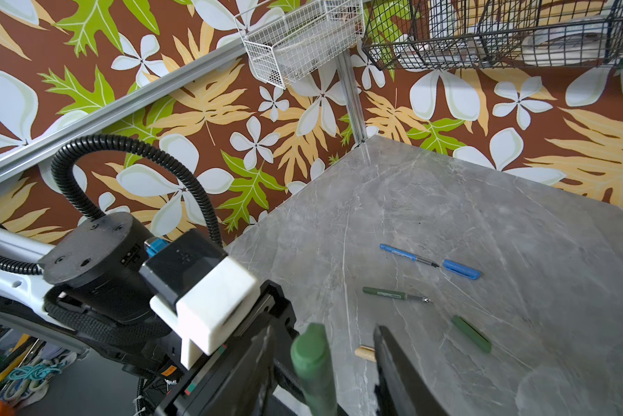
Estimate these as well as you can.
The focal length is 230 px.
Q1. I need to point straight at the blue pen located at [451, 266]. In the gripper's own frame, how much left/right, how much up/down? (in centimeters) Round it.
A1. right by 24, then down by 19

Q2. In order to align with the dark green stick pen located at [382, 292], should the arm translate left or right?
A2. right

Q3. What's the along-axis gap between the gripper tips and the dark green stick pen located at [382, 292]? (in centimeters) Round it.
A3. 27

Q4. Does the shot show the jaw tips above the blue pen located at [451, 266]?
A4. no

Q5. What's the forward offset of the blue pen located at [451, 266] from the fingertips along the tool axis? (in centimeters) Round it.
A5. 28

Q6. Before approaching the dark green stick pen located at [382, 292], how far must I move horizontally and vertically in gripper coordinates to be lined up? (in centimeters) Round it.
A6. right by 12, then down by 25

